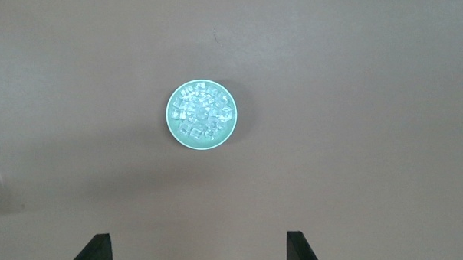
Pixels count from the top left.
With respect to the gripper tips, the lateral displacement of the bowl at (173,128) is 0.07 metres to the left.
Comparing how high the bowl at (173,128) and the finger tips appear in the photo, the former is higher.
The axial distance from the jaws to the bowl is 0.42 metres.
